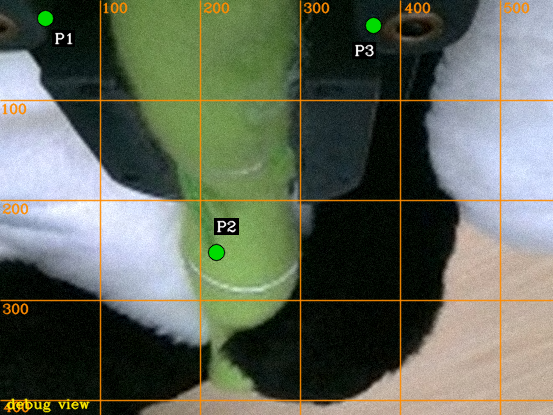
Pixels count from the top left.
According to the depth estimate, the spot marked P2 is 10.1 cm from the camera.
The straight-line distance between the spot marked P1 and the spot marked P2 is 4.1 cm.
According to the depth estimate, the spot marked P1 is 7.3 cm from the camera.
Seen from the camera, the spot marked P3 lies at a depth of 7.1 cm.
